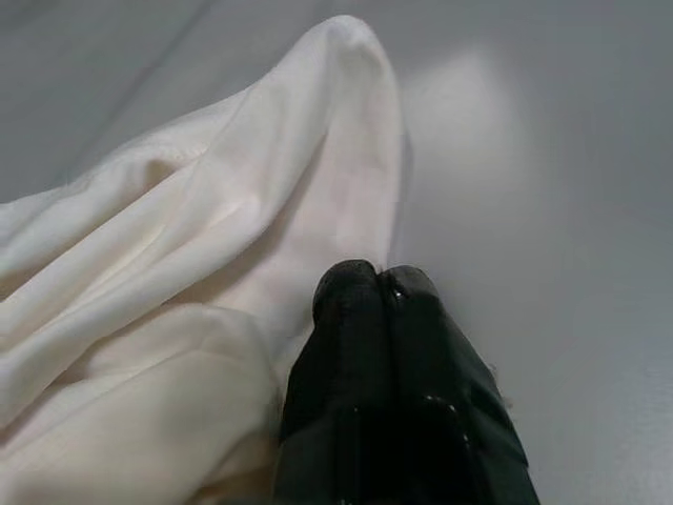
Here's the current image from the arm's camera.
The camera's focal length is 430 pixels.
Query: At what distance from the camera does the spot at [317, 257] appear?
[A] 15.7 inches
[B] 6.7 inches
[C] 10.2 inches
[D] 4.3 inches
Result: [D] 4.3 inches
Query: how far away is the spot at [406, 275] from the camera in this shot
[A] 1.0 inches
[B] 1.9 inches
[C] 3.7 inches
Result: [C] 3.7 inches
Query: What's nearer the camera in this picture, the spot at [161, 149] or the spot at [511, 397]?
[A] the spot at [511, 397]
[B] the spot at [161, 149]
Result: [A] the spot at [511, 397]
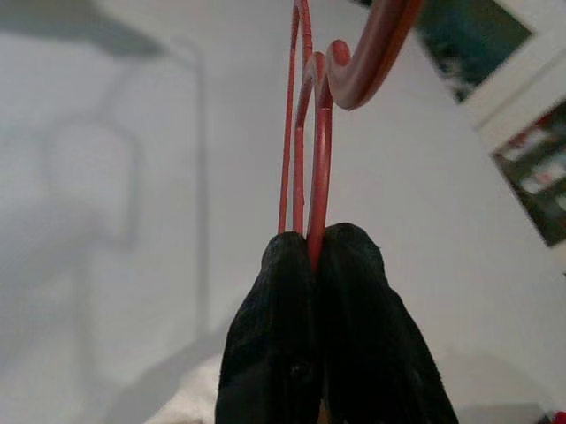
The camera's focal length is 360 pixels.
Query: At what distance from the camera does the spot at [203, 58] appear?
[A] 7.9 inches
[B] 13.5 inches
[C] 2.7 inches
[D] 4.7 inches
Result: [B] 13.5 inches
Query: how far away is the spot at [134, 38] from the camera in this shot
[A] 12.3 inches
[B] 5.8 inches
Result: [A] 12.3 inches
Query: What's nearer the camera in this picture, the spot at [134, 52] or the spot at [19, 48]?
[A] the spot at [19, 48]
[B] the spot at [134, 52]
Result: [A] the spot at [19, 48]
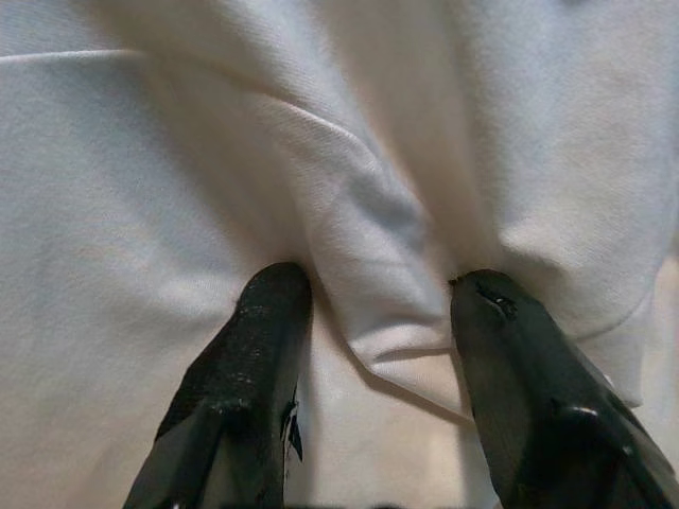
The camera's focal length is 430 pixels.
Query: At what distance from the camera does the spot at [354, 490] appear?
[A] 8.8 inches
[B] 4.1 inches
[C] 1.9 inches
[D] 0.9 inches
Result: [B] 4.1 inches
Query: how far away is the spot at [123, 101] from the camera in this shot
[A] 1.7 inches
[B] 3.1 inches
Result: [B] 3.1 inches
